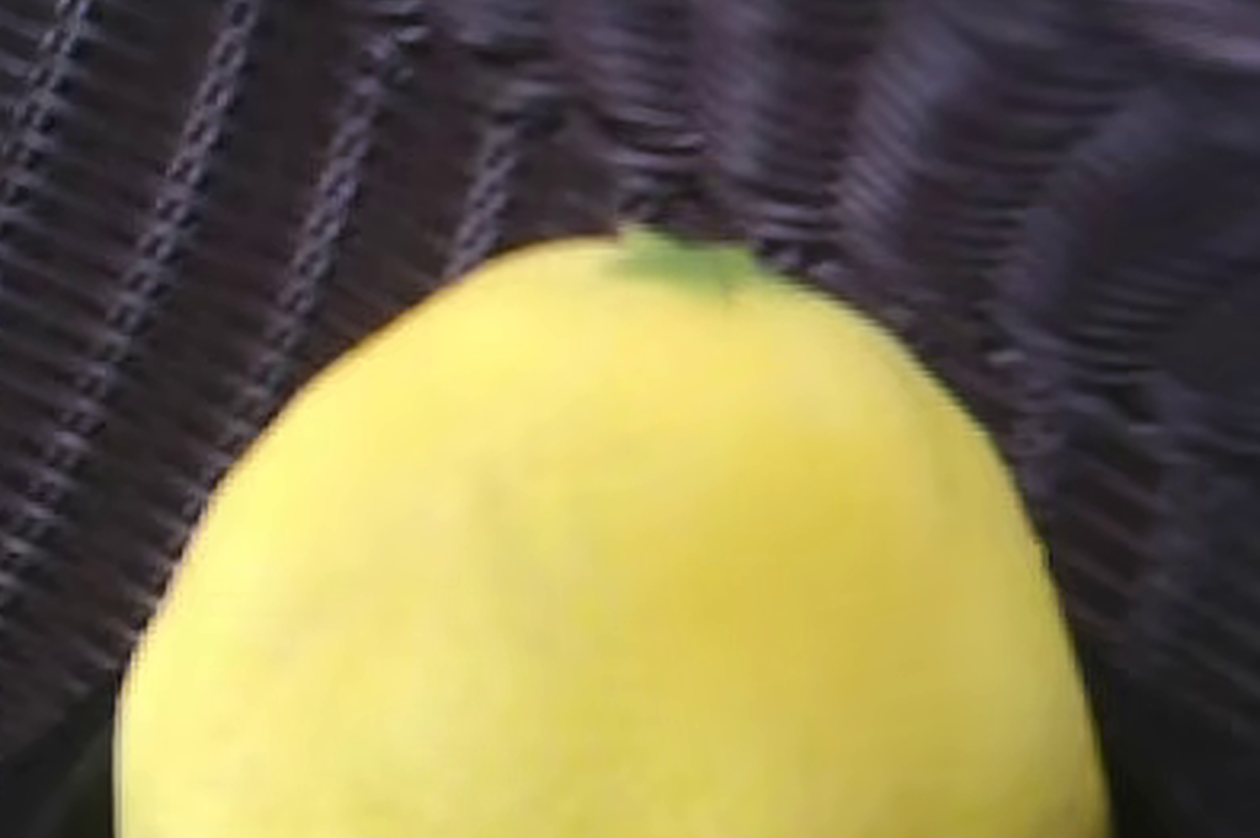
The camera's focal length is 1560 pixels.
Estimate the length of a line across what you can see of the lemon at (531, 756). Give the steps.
Real size ≈ 5.9 cm
Endpoints: (116, 756), (1098, 756)
Size in the image = 1098 - 116 = 982 px
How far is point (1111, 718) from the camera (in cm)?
10.3
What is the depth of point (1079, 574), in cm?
20.8
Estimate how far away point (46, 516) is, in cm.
24.4
